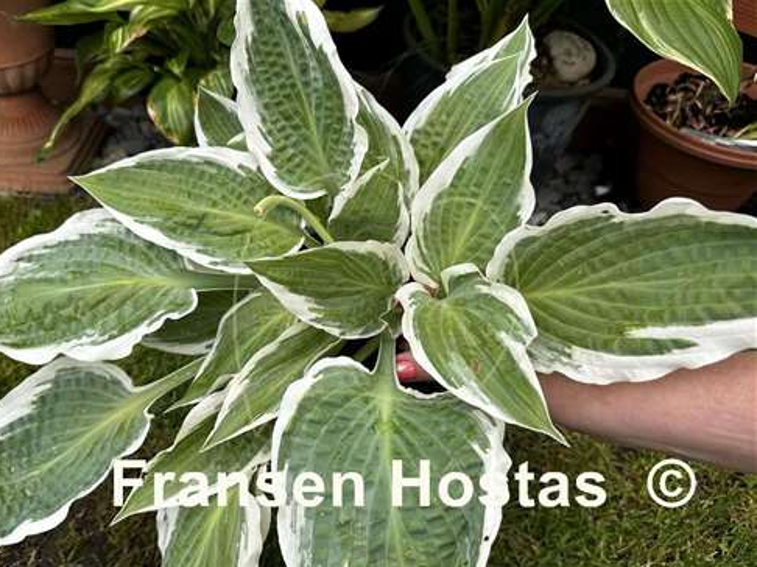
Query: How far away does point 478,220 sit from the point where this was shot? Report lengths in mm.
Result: 1085
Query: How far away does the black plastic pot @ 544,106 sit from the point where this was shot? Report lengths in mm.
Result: 1542
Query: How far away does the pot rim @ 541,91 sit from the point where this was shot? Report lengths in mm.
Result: 1531
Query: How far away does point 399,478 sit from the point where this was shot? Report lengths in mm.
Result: 1020
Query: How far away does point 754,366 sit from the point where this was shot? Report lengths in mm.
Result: 1034
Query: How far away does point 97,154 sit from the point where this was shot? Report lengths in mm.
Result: 1728
